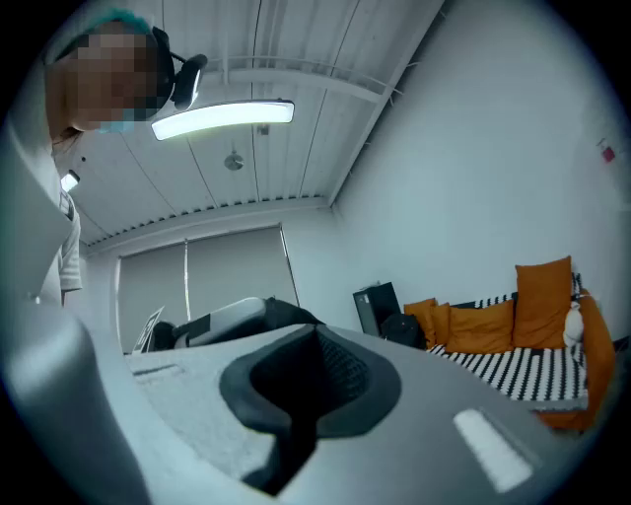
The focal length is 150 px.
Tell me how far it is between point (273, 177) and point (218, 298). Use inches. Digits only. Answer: 83.0
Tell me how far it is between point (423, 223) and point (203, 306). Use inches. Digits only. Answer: 125.7
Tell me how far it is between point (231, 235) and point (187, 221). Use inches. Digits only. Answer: 33.4
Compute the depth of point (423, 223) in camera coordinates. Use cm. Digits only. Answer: 132.5
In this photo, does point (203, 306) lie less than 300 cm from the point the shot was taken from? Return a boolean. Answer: True
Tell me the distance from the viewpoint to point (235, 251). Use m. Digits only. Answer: 2.412
